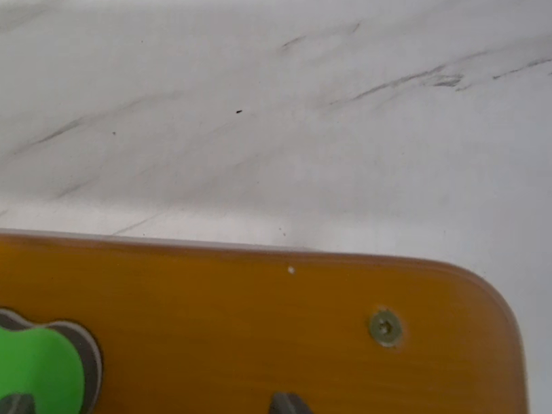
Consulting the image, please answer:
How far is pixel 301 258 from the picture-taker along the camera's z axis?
0.417 ft

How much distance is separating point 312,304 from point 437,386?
1.29 inches

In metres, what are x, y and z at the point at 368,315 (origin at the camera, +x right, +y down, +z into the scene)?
(0.021, 0.024, 0.128)

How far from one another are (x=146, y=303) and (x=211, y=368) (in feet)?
0.073

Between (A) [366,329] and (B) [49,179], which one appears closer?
(A) [366,329]

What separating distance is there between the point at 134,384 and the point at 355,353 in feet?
0.183

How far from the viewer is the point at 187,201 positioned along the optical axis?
26.9 cm

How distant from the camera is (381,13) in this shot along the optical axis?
0.305 m

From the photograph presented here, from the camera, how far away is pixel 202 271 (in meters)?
0.122

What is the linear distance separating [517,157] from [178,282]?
0.796 ft

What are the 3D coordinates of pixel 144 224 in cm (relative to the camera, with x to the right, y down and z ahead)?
(-7.8, 1.0, 26.2)

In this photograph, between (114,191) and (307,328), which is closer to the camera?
(307,328)

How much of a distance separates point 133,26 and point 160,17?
1.9 centimetres

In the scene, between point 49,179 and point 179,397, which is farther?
point 49,179

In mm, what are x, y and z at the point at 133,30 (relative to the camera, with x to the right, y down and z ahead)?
(-93, -109, 280)

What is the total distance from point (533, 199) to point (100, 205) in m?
0.243

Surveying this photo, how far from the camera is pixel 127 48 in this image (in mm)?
278

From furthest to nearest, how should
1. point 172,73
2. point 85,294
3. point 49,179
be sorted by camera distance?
point 172,73
point 49,179
point 85,294

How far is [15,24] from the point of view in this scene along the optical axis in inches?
10.55

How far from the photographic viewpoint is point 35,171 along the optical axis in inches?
10.11

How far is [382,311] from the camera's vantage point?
0.128 metres

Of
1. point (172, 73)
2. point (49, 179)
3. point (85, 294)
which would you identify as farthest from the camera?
point (172, 73)

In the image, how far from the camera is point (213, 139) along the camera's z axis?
0.277 m
